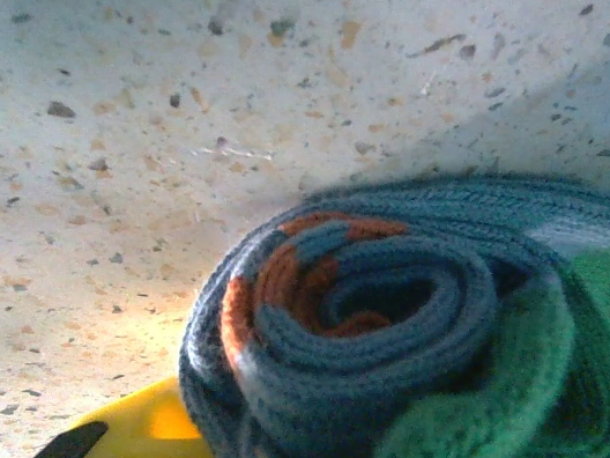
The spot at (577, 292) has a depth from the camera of 71 millimetres.
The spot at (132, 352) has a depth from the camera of 100 millimetres.
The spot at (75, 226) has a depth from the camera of 70 millimetres.
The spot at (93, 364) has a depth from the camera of 101 millimetres.
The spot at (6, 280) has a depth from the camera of 77 millimetres.
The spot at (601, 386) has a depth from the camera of 62 millimetres.
